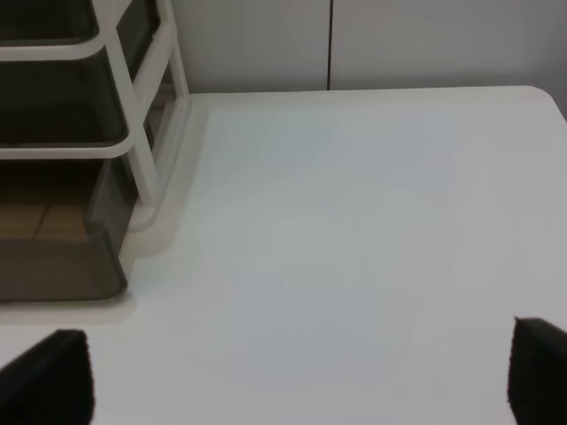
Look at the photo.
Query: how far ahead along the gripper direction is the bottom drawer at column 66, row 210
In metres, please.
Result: 0.338 metres
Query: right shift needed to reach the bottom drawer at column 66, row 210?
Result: no
